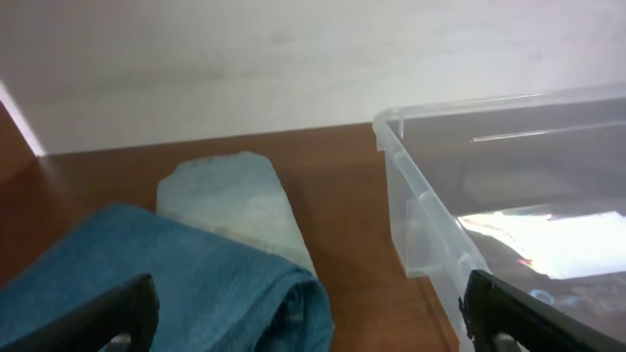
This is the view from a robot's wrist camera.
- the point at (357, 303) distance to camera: 284mm
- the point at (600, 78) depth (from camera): 586mm
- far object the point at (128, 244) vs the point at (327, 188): the point at (327, 188)
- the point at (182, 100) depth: 589mm
